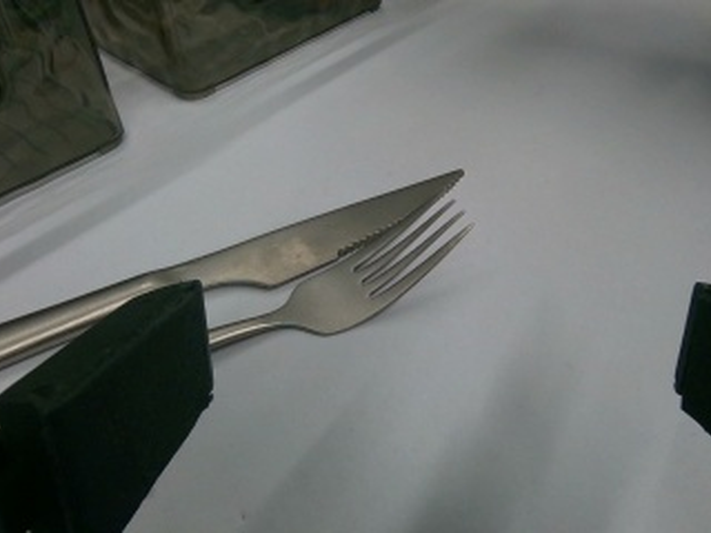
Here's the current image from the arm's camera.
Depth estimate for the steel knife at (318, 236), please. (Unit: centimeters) about 18.0 cm
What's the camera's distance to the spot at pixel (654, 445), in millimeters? about 138 mm
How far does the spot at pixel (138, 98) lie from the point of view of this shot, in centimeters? about 22.4 cm
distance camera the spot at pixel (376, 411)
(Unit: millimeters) about 141 mm
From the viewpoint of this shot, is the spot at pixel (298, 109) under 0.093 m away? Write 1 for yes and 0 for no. 0
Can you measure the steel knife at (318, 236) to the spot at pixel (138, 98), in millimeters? about 114 mm
